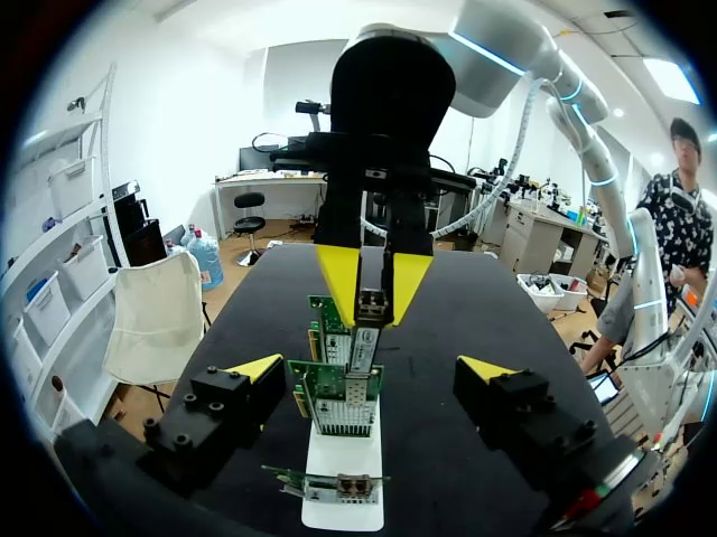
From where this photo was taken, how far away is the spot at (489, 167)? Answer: Estimated at 260.0 cm.
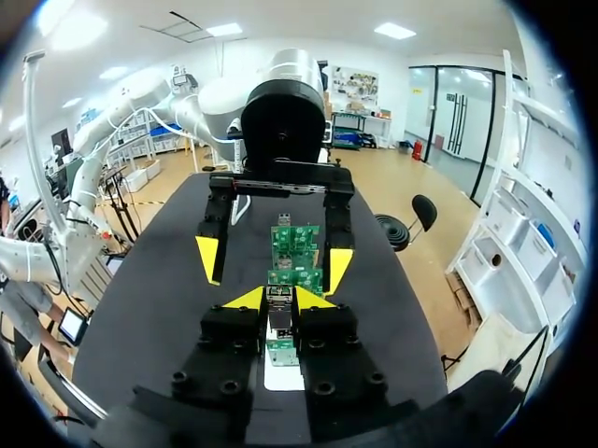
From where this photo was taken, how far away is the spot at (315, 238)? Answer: Estimated at 27.4 cm.
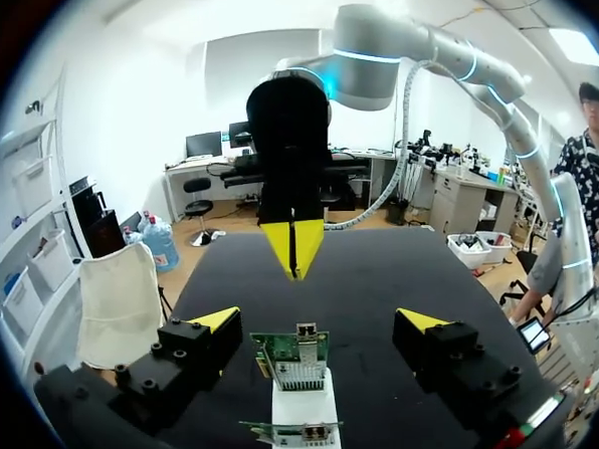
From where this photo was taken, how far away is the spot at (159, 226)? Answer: Estimated at 157.0 cm.
